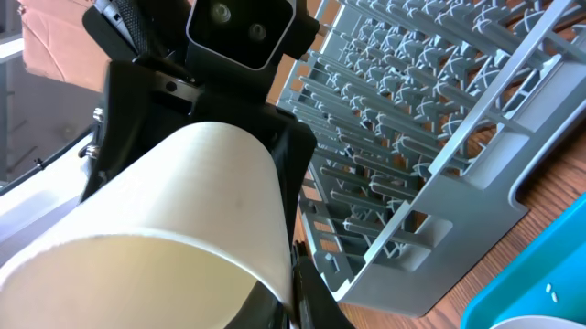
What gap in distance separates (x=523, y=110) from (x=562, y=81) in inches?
1.01

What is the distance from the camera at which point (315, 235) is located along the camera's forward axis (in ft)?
1.186

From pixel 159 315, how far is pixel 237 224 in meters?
0.057

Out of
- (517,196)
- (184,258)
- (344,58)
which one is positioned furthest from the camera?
(344,58)

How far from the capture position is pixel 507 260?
9.70 inches

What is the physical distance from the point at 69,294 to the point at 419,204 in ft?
0.708

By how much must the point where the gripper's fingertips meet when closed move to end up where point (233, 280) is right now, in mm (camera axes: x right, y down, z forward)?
(-20, 8, 12)

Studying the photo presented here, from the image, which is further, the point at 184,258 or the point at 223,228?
the point at 184,258

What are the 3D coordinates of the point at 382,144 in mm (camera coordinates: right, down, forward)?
(134, -26, 436)

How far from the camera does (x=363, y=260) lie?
0.849 ft

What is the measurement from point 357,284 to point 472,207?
0.116m

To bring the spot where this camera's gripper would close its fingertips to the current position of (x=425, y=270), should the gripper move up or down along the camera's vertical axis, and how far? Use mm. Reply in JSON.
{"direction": "down", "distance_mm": 63}

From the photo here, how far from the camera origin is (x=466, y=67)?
0.320 m

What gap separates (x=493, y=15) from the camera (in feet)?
0.988

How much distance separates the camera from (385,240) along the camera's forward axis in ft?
0.792

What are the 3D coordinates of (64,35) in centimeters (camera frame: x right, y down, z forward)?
(-50.9, -28.8, 66.3)

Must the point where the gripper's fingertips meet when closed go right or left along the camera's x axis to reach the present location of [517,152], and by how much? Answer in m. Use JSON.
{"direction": "right", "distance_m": 0.163}

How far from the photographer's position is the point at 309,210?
16.17 inches

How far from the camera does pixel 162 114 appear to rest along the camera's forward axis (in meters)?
0.151

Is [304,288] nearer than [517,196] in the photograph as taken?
Yes

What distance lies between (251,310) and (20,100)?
3.730 metres

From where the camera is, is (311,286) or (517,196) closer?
(311,286)

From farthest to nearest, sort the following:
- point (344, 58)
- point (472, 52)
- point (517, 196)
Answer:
1. point (344, 58)
2. point (472, 52)
3. point (517, 196)

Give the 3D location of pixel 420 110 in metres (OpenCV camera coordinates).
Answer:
(0.154, -0.062, 0.350)

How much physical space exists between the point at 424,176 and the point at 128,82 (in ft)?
0.958

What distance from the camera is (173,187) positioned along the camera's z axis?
0.233 ft

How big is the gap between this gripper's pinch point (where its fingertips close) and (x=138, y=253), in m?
0.051
